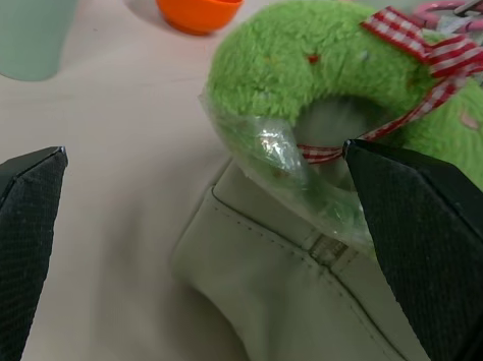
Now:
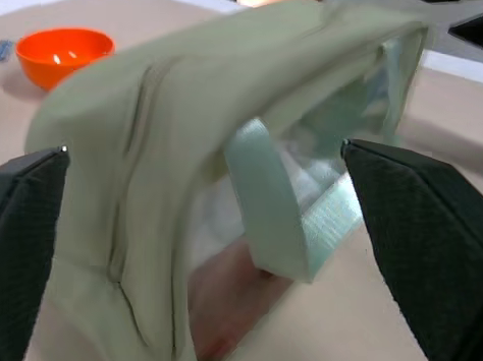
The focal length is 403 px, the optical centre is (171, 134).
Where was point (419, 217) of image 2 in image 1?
on the gripper
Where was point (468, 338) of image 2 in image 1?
on the gripper
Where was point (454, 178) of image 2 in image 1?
on the gripper
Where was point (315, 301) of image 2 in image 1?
hidden
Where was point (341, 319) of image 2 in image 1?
hidden
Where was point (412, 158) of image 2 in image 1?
on the gripper
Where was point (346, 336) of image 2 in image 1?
hidden
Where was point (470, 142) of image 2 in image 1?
out of view
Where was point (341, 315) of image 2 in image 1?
hidden
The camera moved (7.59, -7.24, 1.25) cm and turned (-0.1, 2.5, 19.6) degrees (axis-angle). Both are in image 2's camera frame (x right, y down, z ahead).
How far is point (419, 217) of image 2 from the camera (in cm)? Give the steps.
Same point in image 1: it moves with the camera, so can't triangulate
Depth by eye ≈ 7.4 cm
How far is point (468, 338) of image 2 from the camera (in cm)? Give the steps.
Same point in image 1: it moves with the camera, so can't triangulate
Depth by eye ≈ 6.3 cm
